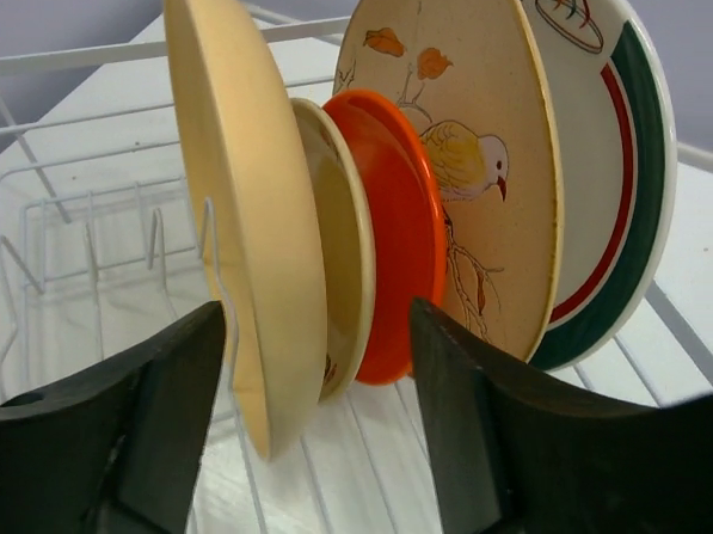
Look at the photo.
jaw tip to the big cream plate near column 237, row 200 distance	5 cm.
the green-rimmed plate near column 618, row 117 L/R of the gripper	Right.
fingers to the green-rimmed plate near column 618, row 117 forward along the approach axis	6 cm.
